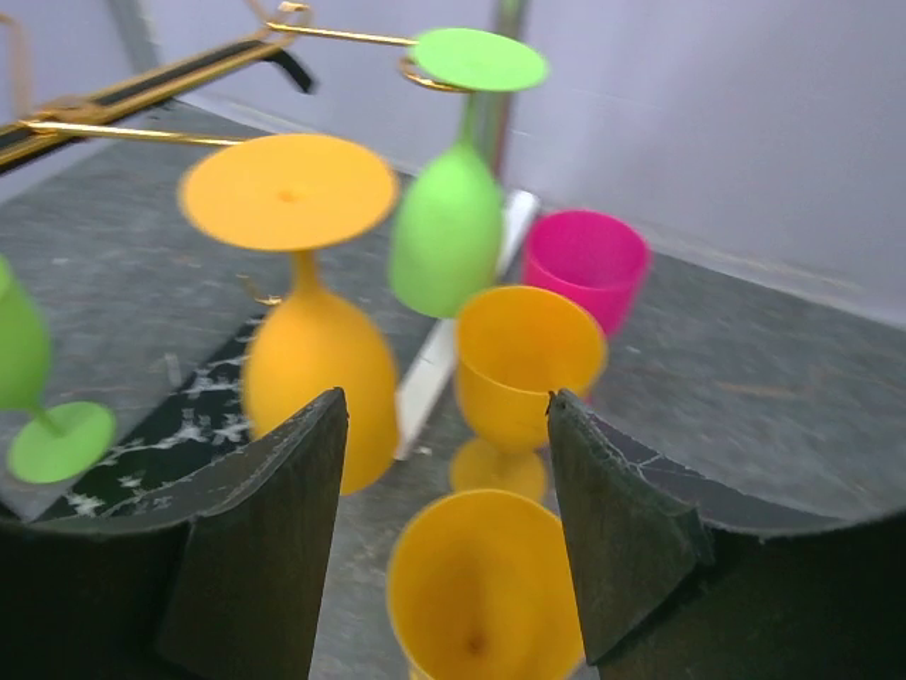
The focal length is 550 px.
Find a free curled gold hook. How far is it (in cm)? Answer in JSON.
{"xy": [406, 67], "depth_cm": 29.8}
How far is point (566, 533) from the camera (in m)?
0.126
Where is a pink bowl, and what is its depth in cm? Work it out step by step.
Pixel: (586, 255)
Edge pixels: (533, 226), (637, 293)
Size in the image = sqrt((637 - 533)^2 + (293 - 226)^2) = 124 px
Physical size: about 8.5 cm
Distance from the camera = focal length * physical size / size in the image = 550 * 8.5 / 124 = 37.7 cm
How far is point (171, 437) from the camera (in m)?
0.427
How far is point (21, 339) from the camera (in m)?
0.341
